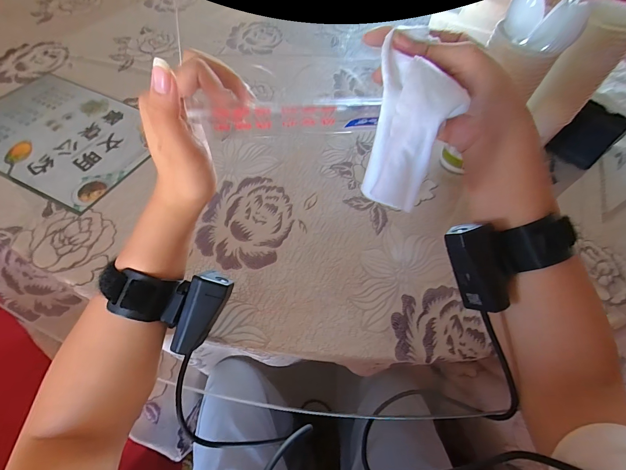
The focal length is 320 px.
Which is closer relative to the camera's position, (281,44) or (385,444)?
(385,444)

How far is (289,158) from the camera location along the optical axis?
0.465 m

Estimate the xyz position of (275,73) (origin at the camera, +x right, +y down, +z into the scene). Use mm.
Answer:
(-71, -310, 605)

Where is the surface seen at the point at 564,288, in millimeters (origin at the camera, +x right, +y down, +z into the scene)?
(190, 41, 239)

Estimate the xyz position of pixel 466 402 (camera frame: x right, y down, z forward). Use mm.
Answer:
(293, 320, 603)

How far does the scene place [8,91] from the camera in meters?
0.526

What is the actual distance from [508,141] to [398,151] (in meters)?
0.101

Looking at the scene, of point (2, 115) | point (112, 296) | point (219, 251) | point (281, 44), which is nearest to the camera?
point (112, 296)

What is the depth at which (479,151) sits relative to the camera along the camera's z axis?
0.256 metres

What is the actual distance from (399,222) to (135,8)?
77.8cm

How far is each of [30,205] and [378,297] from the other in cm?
44.0

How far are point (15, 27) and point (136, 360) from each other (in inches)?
31.61

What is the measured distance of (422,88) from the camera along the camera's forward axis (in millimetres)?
204

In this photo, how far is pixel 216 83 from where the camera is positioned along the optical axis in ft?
0.710

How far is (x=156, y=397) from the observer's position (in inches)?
21.50

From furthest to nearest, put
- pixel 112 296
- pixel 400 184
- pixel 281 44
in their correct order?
pixel 281 44, pixel 112 296, pixel 400 184

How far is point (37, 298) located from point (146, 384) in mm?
387

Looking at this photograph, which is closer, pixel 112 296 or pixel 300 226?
pixel 112 296

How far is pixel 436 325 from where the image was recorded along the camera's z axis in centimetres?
33.3

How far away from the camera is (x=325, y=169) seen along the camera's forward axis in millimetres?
447

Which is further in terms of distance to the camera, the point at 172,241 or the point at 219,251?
the point at 219,251

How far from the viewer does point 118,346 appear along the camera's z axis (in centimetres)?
23.9

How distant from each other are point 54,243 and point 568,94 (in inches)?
24.60
